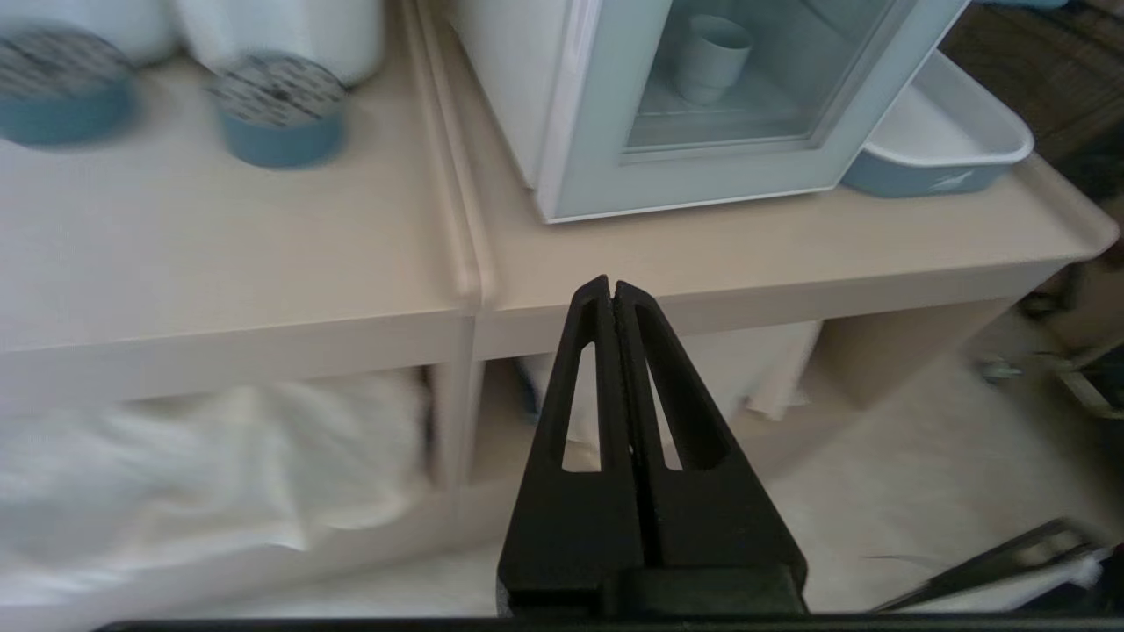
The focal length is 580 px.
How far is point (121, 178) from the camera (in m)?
0.522
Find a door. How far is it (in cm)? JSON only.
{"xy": [597, 176], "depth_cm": 54.4}
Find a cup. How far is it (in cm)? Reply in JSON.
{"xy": [711, 56], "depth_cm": 63.2}
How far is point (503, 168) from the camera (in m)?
0.632
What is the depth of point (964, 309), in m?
0.938
